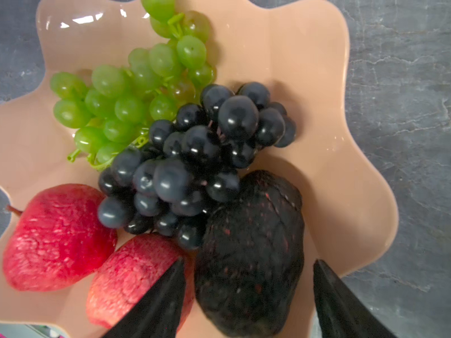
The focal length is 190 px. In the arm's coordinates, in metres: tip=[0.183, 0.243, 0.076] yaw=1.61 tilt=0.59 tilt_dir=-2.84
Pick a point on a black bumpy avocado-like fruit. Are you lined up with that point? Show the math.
Black bumpy avocado-like fruit: pixel (250, 256)
Spot straight below the gripper: (245, 271)
Error right in the image ≈ 0.004 m
Error up in the image ≈ 0.011 m
Image right, in the arm's axes = (cos(yaw), sin(yaw)) = (cos(1.61), sin(1.61)) = (-0.039, 0.999)
Image up, in the arm's axes = (-sin(yaw), cos(yaw)) = (-0.999, -0.039)
Move = error right · image right + error up · image up = 0.004 · (-0.039, 0.999) + 0.011 · (-0.999, -0.039) = (-0.011, 0.004) m
Goal = tip + move = (0.183, 0.243) + (-0.011, 0.004) = (0.172, 0.247) m
Length of the move = √((-0.011)² + 0.004²) = 0.012 m
Lined up (within 0.02 m)? 0.012 < 0.02, so yes
